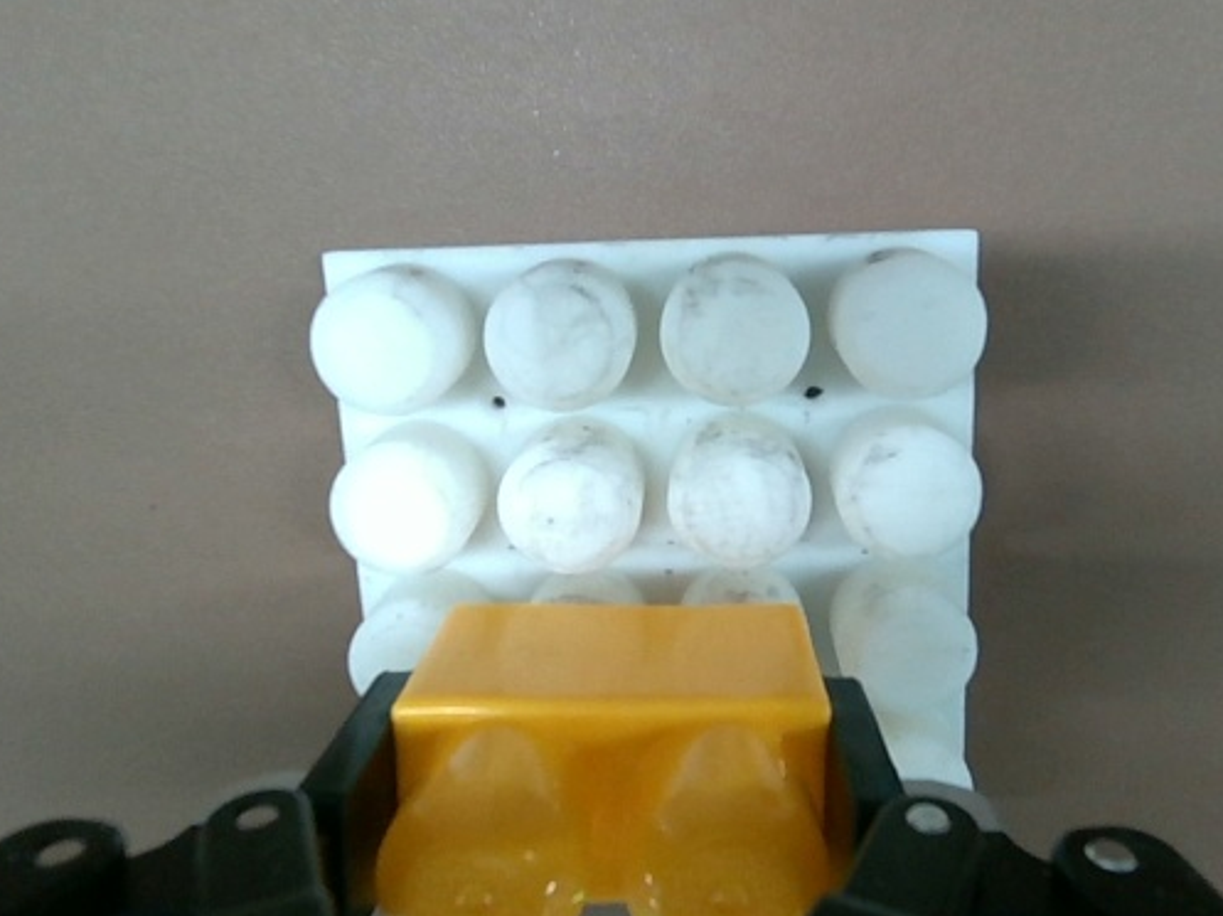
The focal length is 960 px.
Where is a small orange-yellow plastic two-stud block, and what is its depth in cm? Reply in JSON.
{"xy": [599, 752], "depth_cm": 13.3}
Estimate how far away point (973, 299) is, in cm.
17.0
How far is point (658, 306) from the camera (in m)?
0.189
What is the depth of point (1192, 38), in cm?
17.9
